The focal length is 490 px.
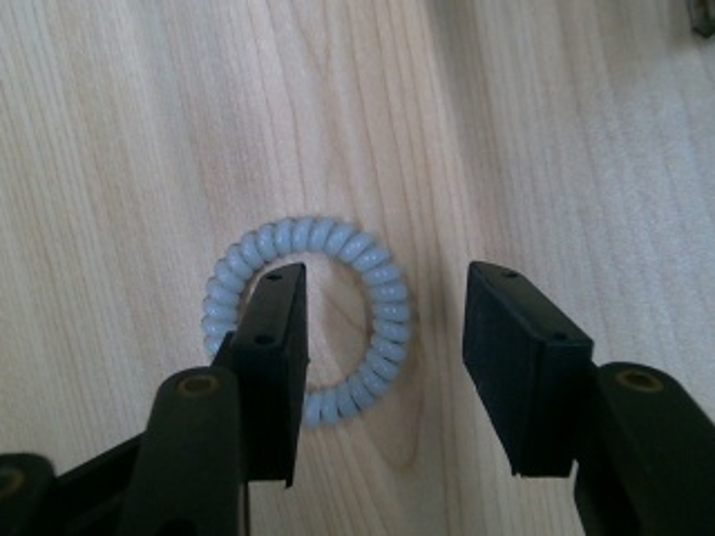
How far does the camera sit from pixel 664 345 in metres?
0.12

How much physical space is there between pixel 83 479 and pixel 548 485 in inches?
4.22

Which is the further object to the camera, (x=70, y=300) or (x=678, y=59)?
(x=70, y=300)

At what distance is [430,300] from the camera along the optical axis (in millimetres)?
121

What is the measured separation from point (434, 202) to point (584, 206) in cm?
3.5

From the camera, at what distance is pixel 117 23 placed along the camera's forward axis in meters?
0.12

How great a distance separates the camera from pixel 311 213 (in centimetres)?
12.2

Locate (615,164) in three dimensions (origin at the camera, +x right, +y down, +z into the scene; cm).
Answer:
(6.0, -2.4, 11.4)

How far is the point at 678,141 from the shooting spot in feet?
0.37

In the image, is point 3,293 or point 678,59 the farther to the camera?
point 3,293

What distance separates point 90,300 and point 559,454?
0.12 metres

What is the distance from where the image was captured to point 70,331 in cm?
13.2

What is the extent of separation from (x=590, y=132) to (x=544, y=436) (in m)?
0.07

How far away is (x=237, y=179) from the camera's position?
0.12m

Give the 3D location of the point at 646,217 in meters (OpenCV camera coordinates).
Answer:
(0.067, -0.012, 0.114)

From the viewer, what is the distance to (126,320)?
13.0 centimetres

